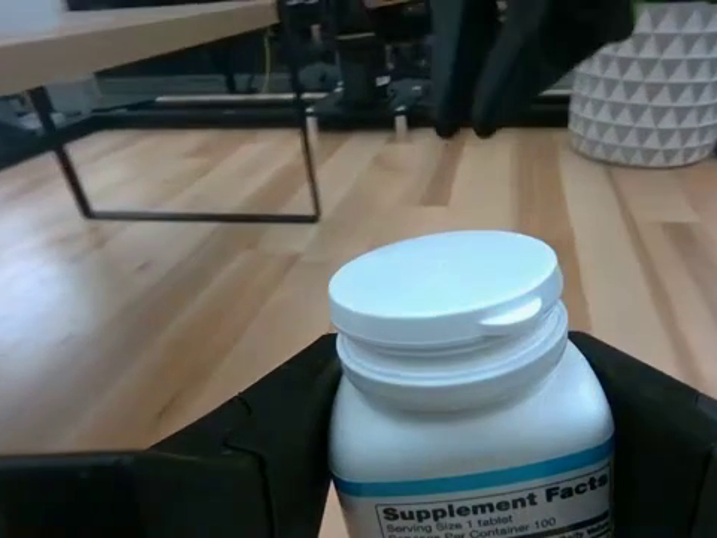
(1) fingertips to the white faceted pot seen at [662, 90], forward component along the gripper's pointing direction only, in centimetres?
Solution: The white faceted pot seen at [662, 90] is 32.1 centimetres ahead.
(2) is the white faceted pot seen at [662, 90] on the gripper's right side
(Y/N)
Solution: Y
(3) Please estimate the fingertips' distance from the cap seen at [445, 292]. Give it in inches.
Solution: That's about 1.6 inches.
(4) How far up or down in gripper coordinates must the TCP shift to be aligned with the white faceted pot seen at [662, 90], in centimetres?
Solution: In the end effector's frame, the vertical correction needed to align with the white faceted pot seen at [662, 90] is 6.3 centimetres up.
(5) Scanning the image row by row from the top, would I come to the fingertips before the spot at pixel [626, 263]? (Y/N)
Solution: N.
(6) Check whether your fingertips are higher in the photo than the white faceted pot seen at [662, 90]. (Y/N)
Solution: N.
